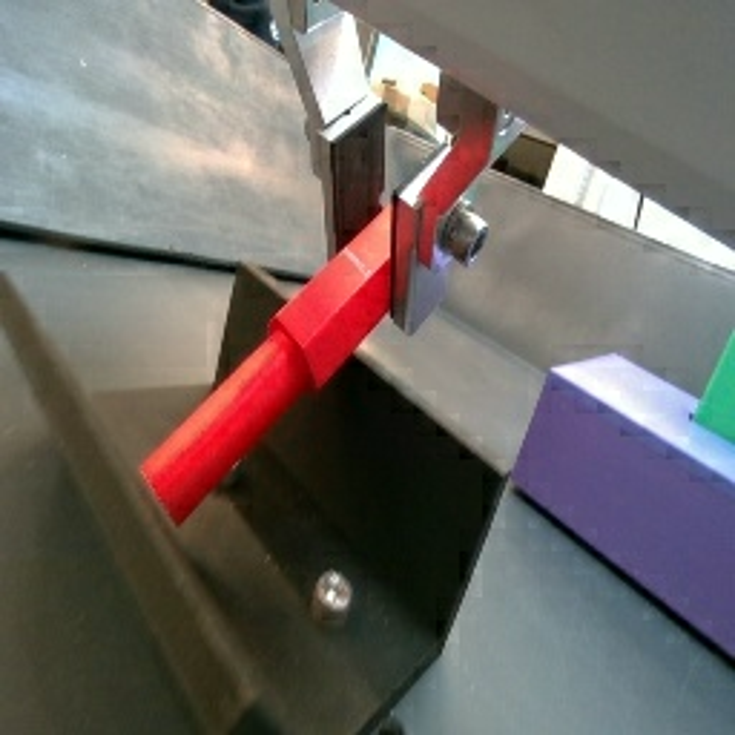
is the point at (107, 420) more distant from the lens than the point at (676, 354)
nope
I want to know how far the point at (251, 322) is from the camera. (in mm)
~173 millimetres
So which is further, the point at (417, 656) or the point at (483, 348)?
the point at (483, 348)
Which one is farther, camera-wise: the point at (308, 541) or the point at (535, 340)?
the point at (535, 340)
